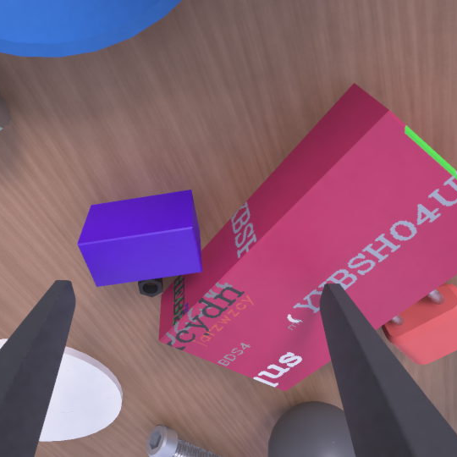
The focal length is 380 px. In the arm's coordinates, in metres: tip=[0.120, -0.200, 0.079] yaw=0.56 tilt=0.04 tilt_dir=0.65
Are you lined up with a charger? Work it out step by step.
Charger: pixel (436, 326)
Spot straight below the gripper: (195, 238)
Gap right in the image ≈ 0.102 m
Gap up in the image ≈ -0.037 m
Image right, in the arm's axes = (cos(yaw), sin(yaw)) = (cos(0.56), sin(0.56)) = (0.847, 0.531)
Image up, in the arm's axes = (-sin(yaw), cos(yaw)) = (-0.531, 0.847)
Move = gap right · image right + gap up · image up = 0.102 · (0.847, 0.531) + (-0.037) · (-0.531, 0.847) = (0.106, 0.023) m
Target = tip + move = (0.120, -0.200) + (0.106, 0.023) = (0.226, -0.177) m
Length of the move = √(0.106² + 0.023²) = 0.108 m
Lined up (within 0.02 m)? 0.108 ≥ 0.02, so no
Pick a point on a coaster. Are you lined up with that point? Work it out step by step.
Coaster: pixel (73, 399)
Spot straight below the gripper: (195, 238)
Gap right in the image ≈ -0.067 m
Gap up in the image ≈ -0.108 m
Image right, in the arm's axes = (cos(yaw), sin(yaw)) = (cos(0.56), sin(0.56)) = (0.847, 0.531)
Image up, in the arm's axes = (-sin(yaw), cos(yaw)) = (-0.531, 0.847)
Move = gap right · image right + gap up · image up = -0.067 · (0.847, 0.531) + (-0.108) · (-0.531, 0.847) = (0.001, -0.127) m
Target = tip + move = (0.120, -0.200) + (0.001, -0.127) = (0.121, -0.327) m
Length of the move = √(0.001² + (-0.127)²) = 0.127 m
Lined up (within 0.02 m)? 0.127 ≥ 0.02, so no
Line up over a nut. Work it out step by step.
Nut: pixel (151, 289)
Spot straight below the gripper: (195, 238)
Gap right in the image ≈ -0.020 m
Gap up in the image ≈ -0.026 m
Image right, in the arm's axes = (cos(yaw), sin(yaw)) = (cos(0.56), sin(0.56)) = (0.847, 0.531)
Image up, in the arm's axes = (-sin(yaw), cos(yaw)) = (-0.531, 0.847)
Move = gap right · image right + gap up · image up = -0.020 · (0.847, 0.531) + (-0.026) · (-0.531, 0.847) = (-0.003, -0.033) m
Target = tip + move = (0.120, -0.200) + (-0.003, -0.033) = (0.117, -0.233) m
Length of the move = √((-0.003)² + (-0.033)²) = 0.033 m
Lined up before the move (within 0.02 m)? 0.033 ≥ 0.02, so no
